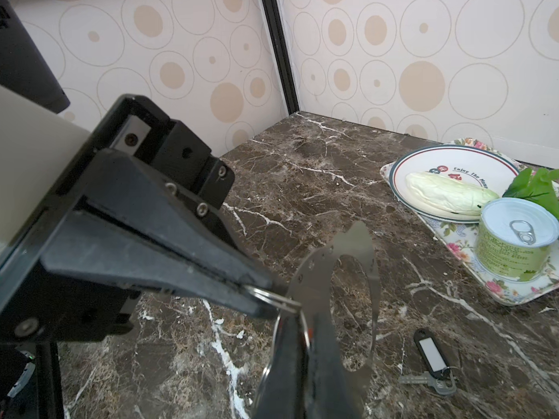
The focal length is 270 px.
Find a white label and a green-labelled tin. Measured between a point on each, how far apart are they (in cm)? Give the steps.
White label: at (437, 363), depth ≈ 8.6 cm
Green-labelled tin: at (520, 229), depth ≈ 30.5 cm
Difference across the image ≈ 20.0 cm
Depth difference = 30.5 − 8.6 = 21.9 cm
Distance = √(difference across the image² + depth difference²) = √(20.0² + 21.9²) = 29.7 cm
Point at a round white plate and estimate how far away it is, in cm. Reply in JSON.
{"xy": [477, 166], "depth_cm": 47.6}
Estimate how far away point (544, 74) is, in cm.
44.1
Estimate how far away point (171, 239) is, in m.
0.093
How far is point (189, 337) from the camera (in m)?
0.352
